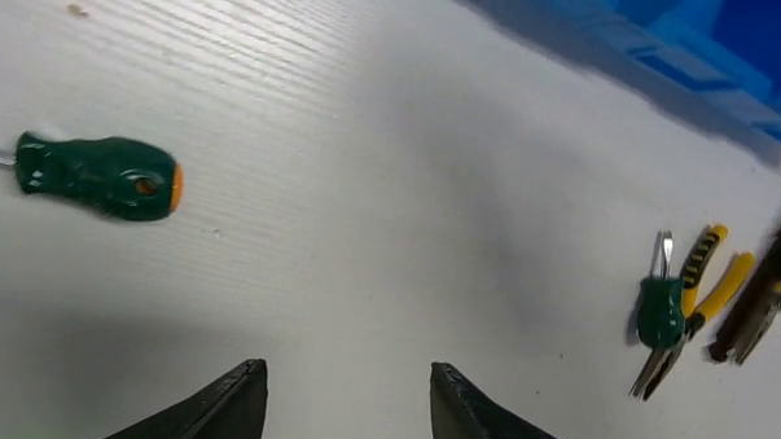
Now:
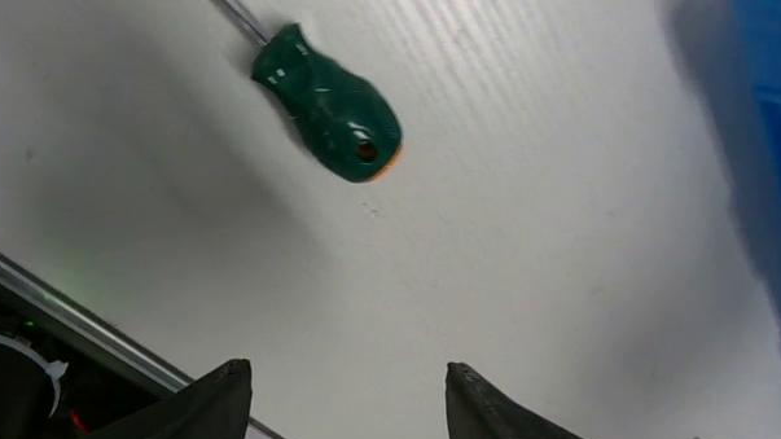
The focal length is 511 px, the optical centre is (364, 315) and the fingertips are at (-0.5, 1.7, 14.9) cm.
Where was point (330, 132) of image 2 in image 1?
[112, 192]
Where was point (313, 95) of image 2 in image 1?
[75, 174]
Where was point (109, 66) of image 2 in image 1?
out of view
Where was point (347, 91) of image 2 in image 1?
[100, 153]
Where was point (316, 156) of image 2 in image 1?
[122, 217]
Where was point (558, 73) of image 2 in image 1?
[271, 31]
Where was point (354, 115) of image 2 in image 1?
[118, 167]
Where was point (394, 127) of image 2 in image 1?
[156, 154]
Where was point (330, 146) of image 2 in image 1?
[123, 203]
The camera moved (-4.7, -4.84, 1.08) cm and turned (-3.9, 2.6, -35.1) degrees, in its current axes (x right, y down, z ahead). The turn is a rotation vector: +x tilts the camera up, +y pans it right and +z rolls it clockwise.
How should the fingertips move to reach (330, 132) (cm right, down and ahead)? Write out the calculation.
Same point in image 1: (112, 192)
Lens distortion: small
With the camera's turn undone = (112, 192) rotated by (3.9, -2.6, 35.1) degrees = (210, 17)
Parallax in x = 210 − 330 = -120 px
Pixels from centre = 210 − 364 = -154 px
Depth = (focal length × move right − pixels from centre × move ahead) ÷ parallax = (511 × (-4.7) − (-154) × 1.08) ÷ (-120) = (-2401.7 − (-166.32)) ÷ (-120) = -2235.38 ÷ (-120) = 18.6 cm
Right of the camera = (x − centre x) × depth ÷ focal length = (330 − 364) × 18.6 ÷ 511 = -1.2 cm
Down from the camera = (y − centre y) × depth ÷ focal length = (132 − 315) × 18.6 ÷ 511 = -6.7 cm
Offset = (right, down, depth) − fingertips = (-1.2, -6.7, 18.6) − (-0.5, 1.7, 14.9) = (-0.7, -8.4, 3.7) cm
Would the fingertips close on that exact spot? no
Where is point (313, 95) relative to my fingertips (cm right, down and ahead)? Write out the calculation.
Same point in image 1: (75, 174)
Lens distortion: small
With the camera's turn undone = (75, 174) rotated by (3.9, -2.6, 35.1) degrees = (188, -23)
Parallax in x = 188 − 313 = -125 px
Pixels from centre = 188 − 364 = -176 px
Depth = (focal length × move right − pixels from centre × move ahead) ÷ parallax = (511 × (-4.7) − (-176) × 1.08) ÷ (-125) = (-2401.7 − (-190.08)) ÷ (-125) = -2211.62 ÷ (-125) = 17.7 cm
Right of the camera = (x − centre x) × depth ÷ focal length = (313 − 364) × 17.7 ÷ 511 = -1.8 cm
Down from the camera = (y − centre y) × depth ÷ focal length = (95 − 315) × 17.7 ÷ 511 = -7.6 cm
Offset = (right, down, depth) − fingertips = (-1.8, -7.6, 17.7) − (-0.5, 1.7, 14.9) = (-1.3, -9.3, 2.8) cm
Would the fingertips close on that exact spot? no
